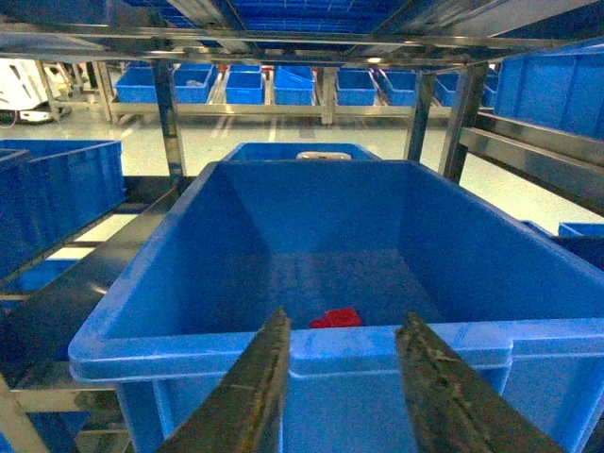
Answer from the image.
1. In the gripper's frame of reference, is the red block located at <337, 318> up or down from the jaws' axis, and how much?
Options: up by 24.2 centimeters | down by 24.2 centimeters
down by 24.2 centimeters
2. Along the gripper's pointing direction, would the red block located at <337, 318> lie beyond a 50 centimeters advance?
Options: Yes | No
No
